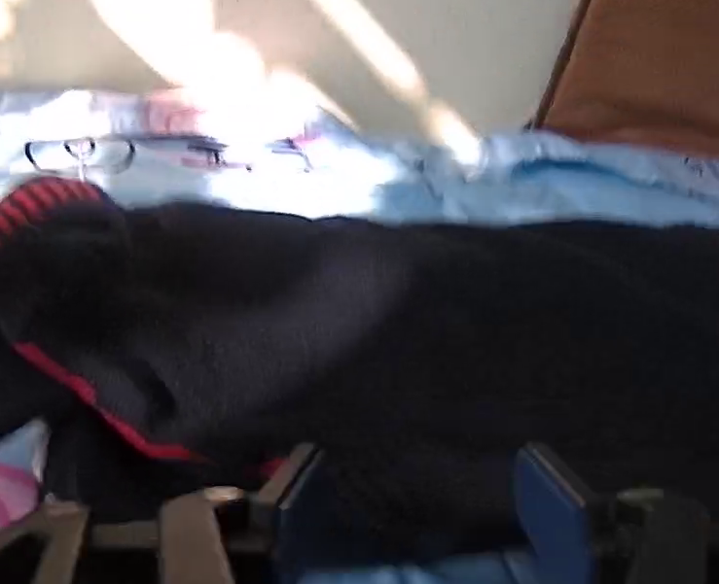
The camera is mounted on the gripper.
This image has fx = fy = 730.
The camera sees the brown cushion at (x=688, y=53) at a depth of 61.4 cm.
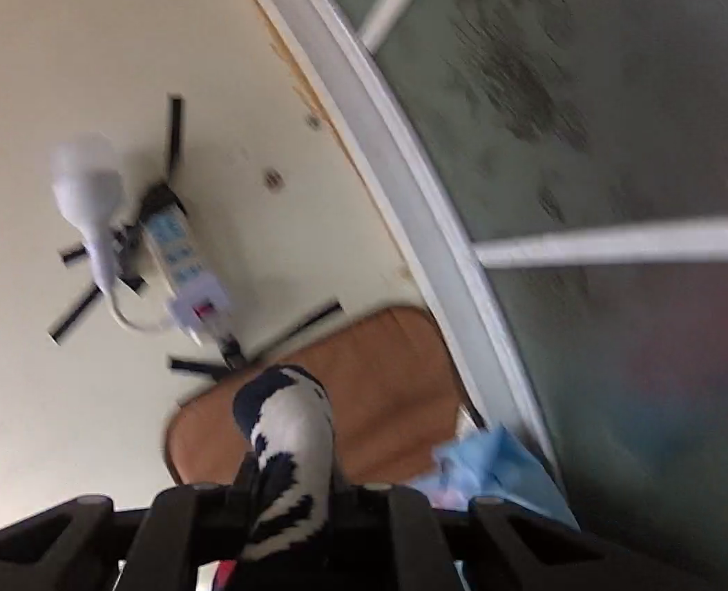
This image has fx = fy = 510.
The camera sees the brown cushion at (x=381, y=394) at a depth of 65.4 cm.
